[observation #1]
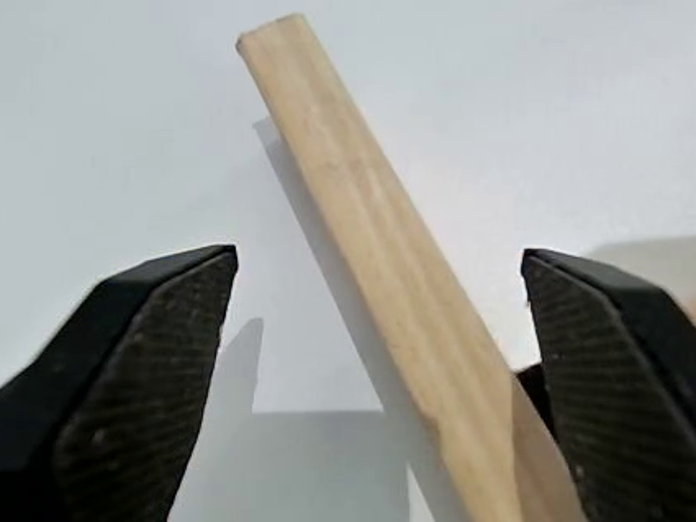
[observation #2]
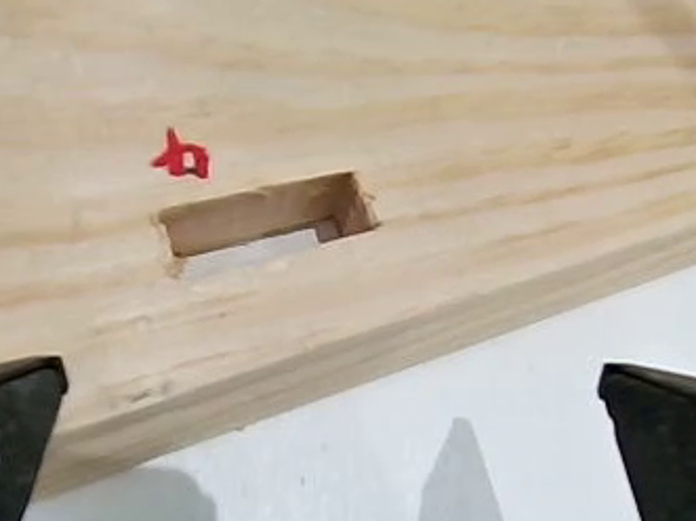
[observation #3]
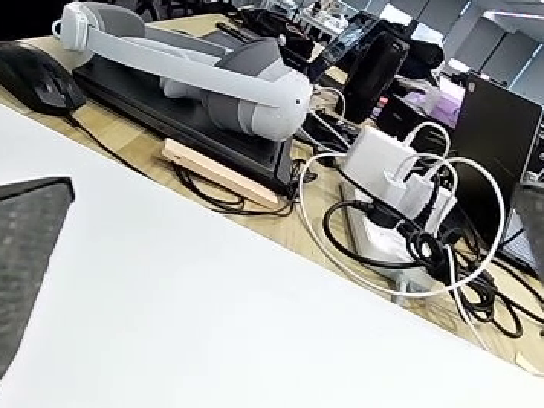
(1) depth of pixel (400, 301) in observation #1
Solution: Approx. 0.109 metres
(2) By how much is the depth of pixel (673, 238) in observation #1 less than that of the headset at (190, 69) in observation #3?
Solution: 0.381 metres
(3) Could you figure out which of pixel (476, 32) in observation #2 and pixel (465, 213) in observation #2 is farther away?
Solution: Pixel (476, 32) in observation #2
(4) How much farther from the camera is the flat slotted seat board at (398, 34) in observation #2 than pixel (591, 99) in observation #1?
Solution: 0.022 metres
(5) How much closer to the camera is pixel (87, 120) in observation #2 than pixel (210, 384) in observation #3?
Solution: 0.143 metres
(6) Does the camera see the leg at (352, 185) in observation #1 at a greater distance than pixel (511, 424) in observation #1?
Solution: Yep
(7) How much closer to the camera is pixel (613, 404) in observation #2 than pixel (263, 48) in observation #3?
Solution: 0.440 metres
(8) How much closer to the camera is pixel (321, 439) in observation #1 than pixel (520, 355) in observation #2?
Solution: 0.029 metres
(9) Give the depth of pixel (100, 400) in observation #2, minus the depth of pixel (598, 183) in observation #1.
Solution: -0.027 metres
